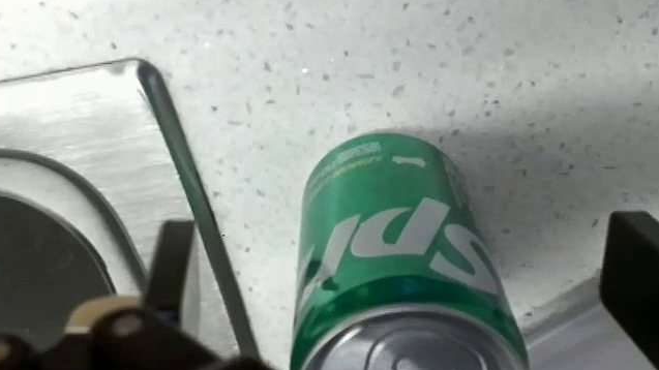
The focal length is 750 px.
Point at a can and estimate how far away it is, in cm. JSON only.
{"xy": [406, 331], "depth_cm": 17.0}
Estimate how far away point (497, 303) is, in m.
0.178
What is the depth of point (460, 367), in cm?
17.3
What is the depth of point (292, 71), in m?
0.254
